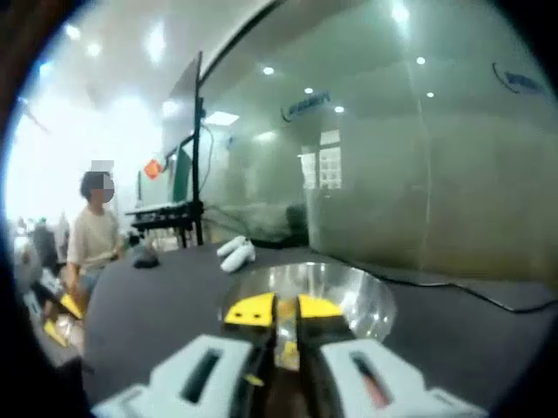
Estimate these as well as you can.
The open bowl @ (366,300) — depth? approximately 19.8cm
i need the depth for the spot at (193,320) approximately 24.5cm
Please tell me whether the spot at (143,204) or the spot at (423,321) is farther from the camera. the spot at (143,204)
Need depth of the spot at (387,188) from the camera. approximately 43.3cm
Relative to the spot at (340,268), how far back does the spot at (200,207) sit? approximately 56.7cm
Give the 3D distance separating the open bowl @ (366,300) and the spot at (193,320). approximately 27.8cm
